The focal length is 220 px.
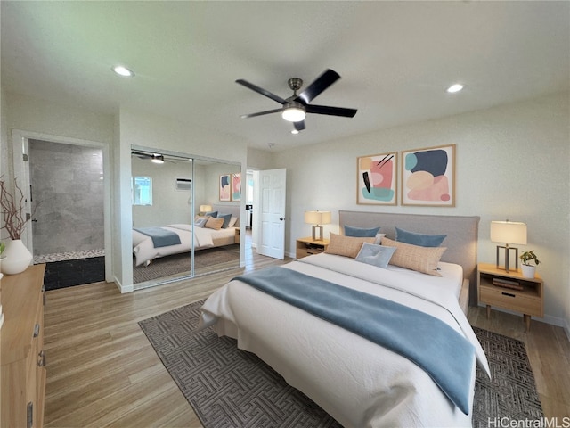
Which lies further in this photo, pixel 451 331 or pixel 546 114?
pixel 546 114

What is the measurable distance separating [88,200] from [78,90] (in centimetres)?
384

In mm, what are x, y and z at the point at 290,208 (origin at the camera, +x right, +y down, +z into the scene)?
(140, -140, 5305)

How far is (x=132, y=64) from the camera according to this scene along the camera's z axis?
2113mm

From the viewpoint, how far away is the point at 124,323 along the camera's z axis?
97.0 inches

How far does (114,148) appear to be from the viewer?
136 inches

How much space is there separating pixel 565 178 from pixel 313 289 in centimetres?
311

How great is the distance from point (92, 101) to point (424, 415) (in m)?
4.45

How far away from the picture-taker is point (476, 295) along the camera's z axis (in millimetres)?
2998

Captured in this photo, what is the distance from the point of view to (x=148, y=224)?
361 centimetres

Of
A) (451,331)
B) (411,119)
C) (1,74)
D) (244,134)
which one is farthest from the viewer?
(244,134)

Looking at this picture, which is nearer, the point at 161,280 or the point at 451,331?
the point at 451,331

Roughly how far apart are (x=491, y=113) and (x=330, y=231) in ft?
9.61

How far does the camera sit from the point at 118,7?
150cm

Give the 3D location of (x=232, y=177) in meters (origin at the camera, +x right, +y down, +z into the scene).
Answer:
(-1.05, -0.73, 4.42)

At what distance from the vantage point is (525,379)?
175cm

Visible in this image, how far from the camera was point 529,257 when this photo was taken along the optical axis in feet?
8.29

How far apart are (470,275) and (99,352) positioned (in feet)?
14.3

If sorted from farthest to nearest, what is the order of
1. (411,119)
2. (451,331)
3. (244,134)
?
(244,134) → (411,119) → (451,331)

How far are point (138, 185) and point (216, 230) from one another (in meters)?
1.67

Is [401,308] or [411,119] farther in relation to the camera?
[411,119]

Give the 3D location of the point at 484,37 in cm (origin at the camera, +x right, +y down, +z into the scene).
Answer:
(152, -134, 168)

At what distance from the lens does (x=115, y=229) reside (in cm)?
348
